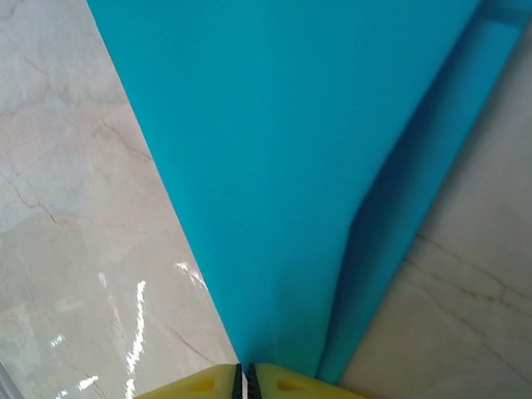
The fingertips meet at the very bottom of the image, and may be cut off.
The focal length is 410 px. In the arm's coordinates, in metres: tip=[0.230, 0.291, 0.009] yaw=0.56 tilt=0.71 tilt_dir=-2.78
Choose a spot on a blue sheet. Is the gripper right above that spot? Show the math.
Blue sheet: at (276, 94)
Where the gripper would land: (251, 381)
Offset right in the image ≈ 0.007 m
Offset up in the image ≈ 0.063 m
Image right, in the arm's axes = (cos(yaw), sin(yaw)) = (cos(0.56), sin(0.56)) = (0.847, 0.531)
Image up, in the arm's axes = (-sin(yaw), cos(yaw)) = (-0.531, 0.847)
Move = offset right × image right + offset up × image up = 0.007 × (0.847, 0.531) + 0.063 × (-0.531, 0.847) = (-0.028, 0.057) m
Target = tip + move = (0.230, 0.291) + (-0.028, 0.057) = (0.202, 0.348) m
Length of the move = √((-0.028)² + 0.057²) = 0.064 m
Lined up (within 0.02 m)? 0.064 ≥ 0.02, so no
